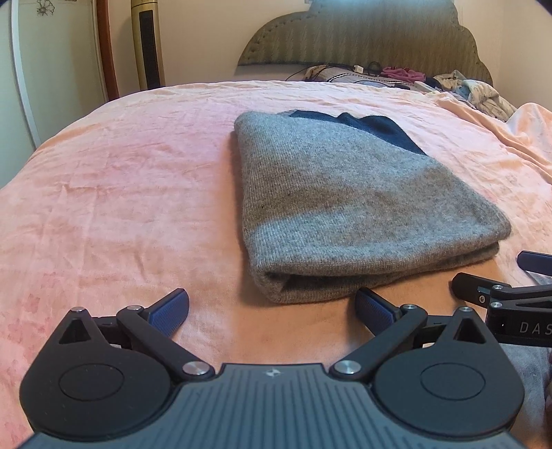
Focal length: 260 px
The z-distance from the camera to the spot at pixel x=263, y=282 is 124mm.
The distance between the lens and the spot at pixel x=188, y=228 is 183mm.
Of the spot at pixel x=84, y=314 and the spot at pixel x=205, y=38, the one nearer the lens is the spot at pixel x=84, y=314.
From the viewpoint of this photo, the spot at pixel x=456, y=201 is 175mm away.
